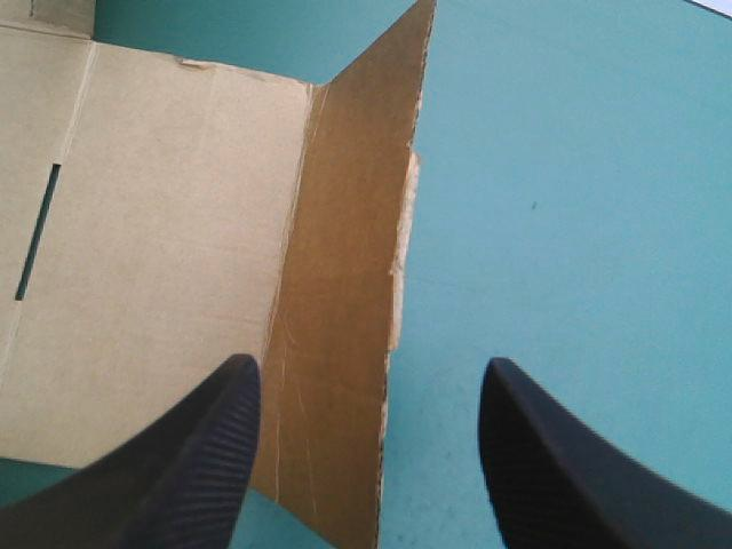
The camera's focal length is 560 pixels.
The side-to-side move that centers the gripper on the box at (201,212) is 7 centimetres to the left.
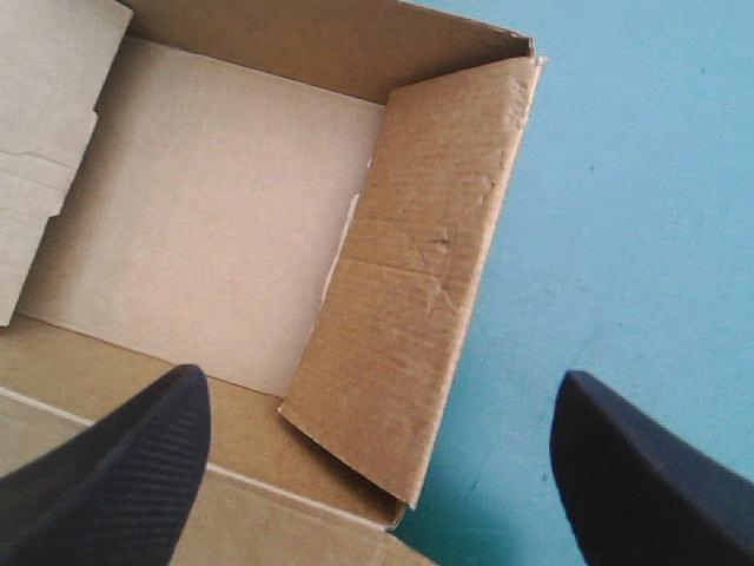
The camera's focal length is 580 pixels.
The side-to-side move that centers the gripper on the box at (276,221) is 6 centimetres to the left.
